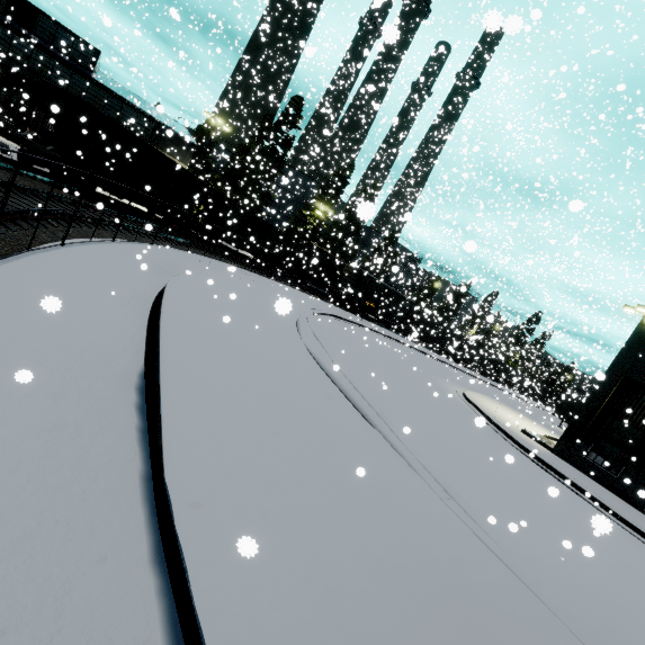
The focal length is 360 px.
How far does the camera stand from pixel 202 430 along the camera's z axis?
466 centimetres

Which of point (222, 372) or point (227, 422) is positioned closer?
point (227, 422)

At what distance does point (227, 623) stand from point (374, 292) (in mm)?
42317

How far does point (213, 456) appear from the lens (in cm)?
429

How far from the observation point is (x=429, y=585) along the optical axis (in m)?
4.13

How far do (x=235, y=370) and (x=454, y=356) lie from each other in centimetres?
5813

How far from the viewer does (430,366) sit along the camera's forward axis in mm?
33130

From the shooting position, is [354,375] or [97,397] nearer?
[97,397]

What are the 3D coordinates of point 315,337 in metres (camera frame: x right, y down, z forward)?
(-0.31, 0.65, 15.50)

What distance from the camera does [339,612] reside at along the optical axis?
316 centimetres

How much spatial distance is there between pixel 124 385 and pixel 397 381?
1375cm

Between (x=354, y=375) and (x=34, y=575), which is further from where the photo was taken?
(x=354, y=375)

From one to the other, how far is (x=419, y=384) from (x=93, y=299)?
1644 cm

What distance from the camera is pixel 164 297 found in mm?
9455

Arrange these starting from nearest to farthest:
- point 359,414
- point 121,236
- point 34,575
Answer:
1. point 34,575
2. point 359,414
3. point 121,236

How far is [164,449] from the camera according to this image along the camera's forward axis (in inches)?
157

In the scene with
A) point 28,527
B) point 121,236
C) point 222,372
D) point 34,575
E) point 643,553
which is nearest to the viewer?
point 34,575

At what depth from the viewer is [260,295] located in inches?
733

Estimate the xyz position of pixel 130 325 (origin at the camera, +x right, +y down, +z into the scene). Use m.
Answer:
(-3.81, 0.07, 7.04)

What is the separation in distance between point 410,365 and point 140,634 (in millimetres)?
24819

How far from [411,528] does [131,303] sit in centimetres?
735

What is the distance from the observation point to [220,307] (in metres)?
11.6

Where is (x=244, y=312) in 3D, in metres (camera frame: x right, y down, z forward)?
(-2.79, -0.35, 12.81)
